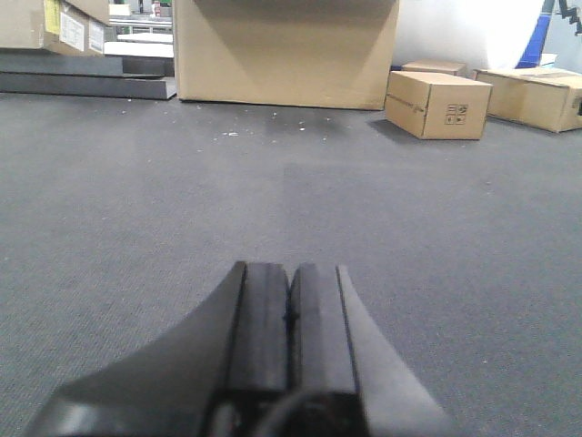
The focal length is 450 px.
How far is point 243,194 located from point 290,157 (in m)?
0.15

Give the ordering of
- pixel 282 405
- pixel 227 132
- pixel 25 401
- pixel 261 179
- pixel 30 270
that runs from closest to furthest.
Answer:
1. pixel 282 405
2. pixel 25 401
3. pixel 30 270
4. pixel 261 179
5. pixel 227 132

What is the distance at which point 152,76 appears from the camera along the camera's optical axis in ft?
3.61

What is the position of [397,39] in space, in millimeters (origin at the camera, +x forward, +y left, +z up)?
(1099, -286, 382)

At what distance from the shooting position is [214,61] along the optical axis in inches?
35.70

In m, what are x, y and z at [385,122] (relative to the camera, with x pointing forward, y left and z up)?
(0.872, -0.203, 0.143)

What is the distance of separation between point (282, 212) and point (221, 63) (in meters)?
0.53

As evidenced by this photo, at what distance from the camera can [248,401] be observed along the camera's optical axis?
0.07 m

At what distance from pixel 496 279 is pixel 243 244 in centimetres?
22.1

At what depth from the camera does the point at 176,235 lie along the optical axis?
42.0 centimetres

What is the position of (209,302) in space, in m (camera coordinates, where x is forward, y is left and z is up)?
(0.100, 0.016, -0.024)

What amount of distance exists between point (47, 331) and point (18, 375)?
1.51 inches

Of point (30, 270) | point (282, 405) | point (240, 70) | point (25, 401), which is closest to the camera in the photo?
point (282, 405)

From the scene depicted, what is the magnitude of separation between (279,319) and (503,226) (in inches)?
17.75

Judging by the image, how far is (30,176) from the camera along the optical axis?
53.6 cm

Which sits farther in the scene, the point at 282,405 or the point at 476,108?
the point at 476,108

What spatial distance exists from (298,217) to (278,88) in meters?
0.53

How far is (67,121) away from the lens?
762 mm

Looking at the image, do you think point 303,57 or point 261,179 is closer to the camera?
point 261,179

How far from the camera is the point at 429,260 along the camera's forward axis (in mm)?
403

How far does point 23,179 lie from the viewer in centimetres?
52.4

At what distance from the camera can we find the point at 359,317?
9.6cm

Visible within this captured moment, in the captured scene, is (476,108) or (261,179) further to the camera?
(476,108)
